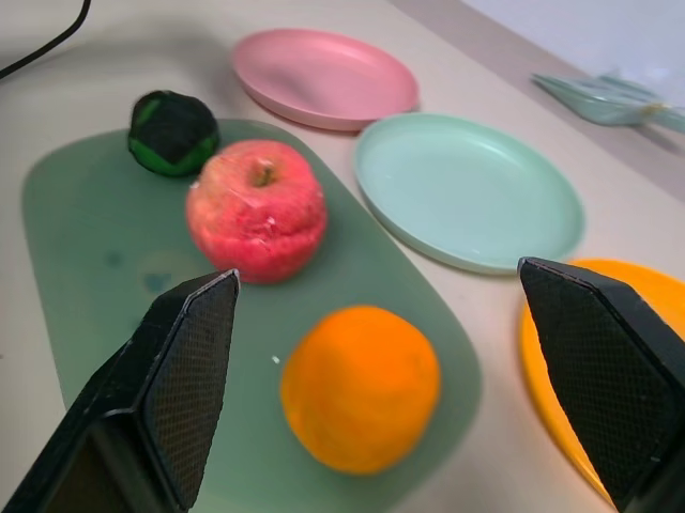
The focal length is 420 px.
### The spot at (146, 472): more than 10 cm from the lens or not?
Nope.

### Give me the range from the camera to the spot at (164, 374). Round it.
Close to 6 cm.

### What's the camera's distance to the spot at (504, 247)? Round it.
Around 32 cm.

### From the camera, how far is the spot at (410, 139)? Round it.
Depth: 40 cm.

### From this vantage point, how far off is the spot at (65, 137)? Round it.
31 cm from the camera.

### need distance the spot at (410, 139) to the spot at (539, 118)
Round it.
approx 22 cm

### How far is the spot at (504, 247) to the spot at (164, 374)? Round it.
approx 30 cm

